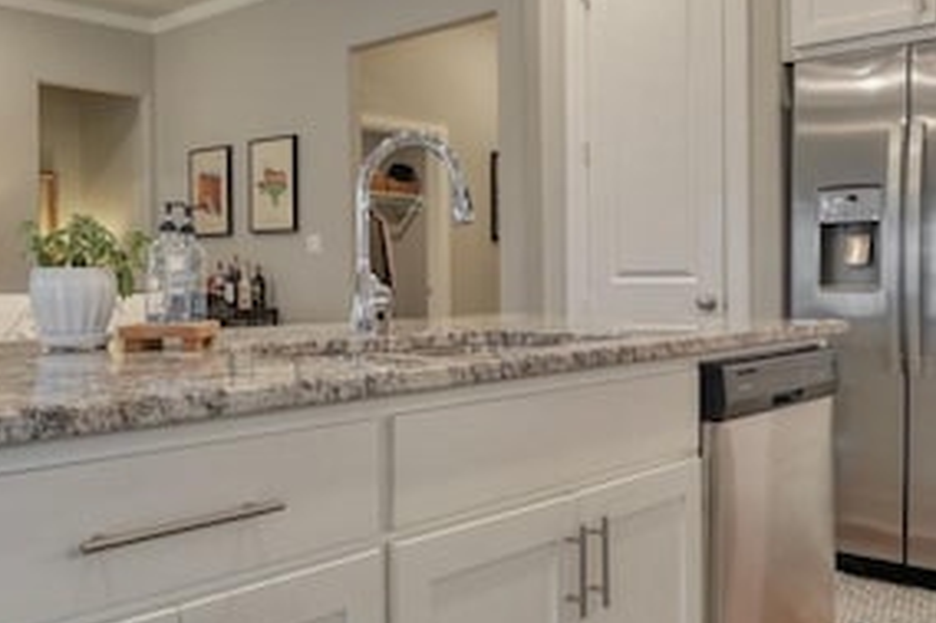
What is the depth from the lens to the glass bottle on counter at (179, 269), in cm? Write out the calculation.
Edges: (173, 201), (177, 323)
Real span across the view: about 21.2 cm
Span in the image = sqrt((177 - 173)^2 + (323 - 201)^2) = 122 px
Focal length: about 1020 px
Depth = focal length * real span / span in the image = 1020 * 21.2 / 122 = 177.2 cm
